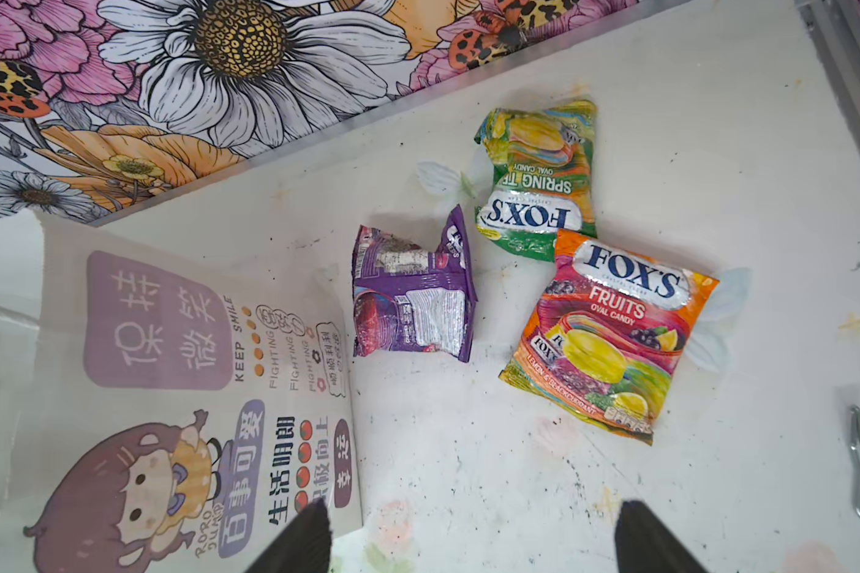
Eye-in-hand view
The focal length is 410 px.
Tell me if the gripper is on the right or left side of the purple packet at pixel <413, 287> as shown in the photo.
right

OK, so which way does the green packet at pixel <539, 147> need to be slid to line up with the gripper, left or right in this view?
left

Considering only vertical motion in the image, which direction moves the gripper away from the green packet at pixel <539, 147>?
down

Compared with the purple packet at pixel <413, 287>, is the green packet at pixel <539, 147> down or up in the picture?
up

